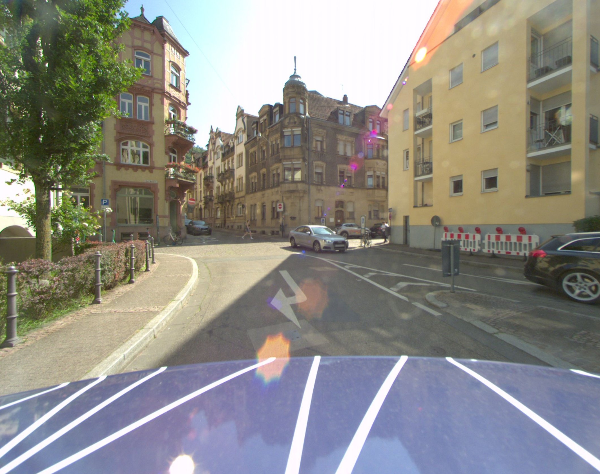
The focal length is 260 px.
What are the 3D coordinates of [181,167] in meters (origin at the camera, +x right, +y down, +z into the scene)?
(-8.96, -5.37, 20.22)

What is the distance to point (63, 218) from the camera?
7430 mm

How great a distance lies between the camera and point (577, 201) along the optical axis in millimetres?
8173

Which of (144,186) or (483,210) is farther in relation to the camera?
(144,186)

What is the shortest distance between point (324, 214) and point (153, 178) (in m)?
15.3

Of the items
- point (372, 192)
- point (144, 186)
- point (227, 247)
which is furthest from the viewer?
point (372, 192)

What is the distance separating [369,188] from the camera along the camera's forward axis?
94.5 ft

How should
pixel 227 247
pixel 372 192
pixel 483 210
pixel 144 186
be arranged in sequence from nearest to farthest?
pixel 483 210 → pixel 227 247 → pixel 144 186 → pixel 372 192

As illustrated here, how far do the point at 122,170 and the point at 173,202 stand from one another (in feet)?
13.1

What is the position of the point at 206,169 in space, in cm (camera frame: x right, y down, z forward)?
(-1774, -1308, 5029)

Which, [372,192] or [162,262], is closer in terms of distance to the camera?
[162,262]

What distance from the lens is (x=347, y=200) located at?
1094 inches

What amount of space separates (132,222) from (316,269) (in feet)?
60.9

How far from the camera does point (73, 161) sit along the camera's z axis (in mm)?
6517

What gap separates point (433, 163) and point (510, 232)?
208 inches

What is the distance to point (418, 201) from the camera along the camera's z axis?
52.7 ft

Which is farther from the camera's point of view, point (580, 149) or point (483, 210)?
point (483, 210)

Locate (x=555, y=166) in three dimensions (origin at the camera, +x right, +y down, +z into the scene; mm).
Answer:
(10440, -2860, 9653)

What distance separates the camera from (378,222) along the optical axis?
97.6 ft

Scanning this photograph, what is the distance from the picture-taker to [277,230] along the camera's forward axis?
1088 inches

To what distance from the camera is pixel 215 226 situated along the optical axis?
4588cm

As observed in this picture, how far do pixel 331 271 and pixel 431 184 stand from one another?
33.6ft

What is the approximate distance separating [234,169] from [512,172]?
112 feet
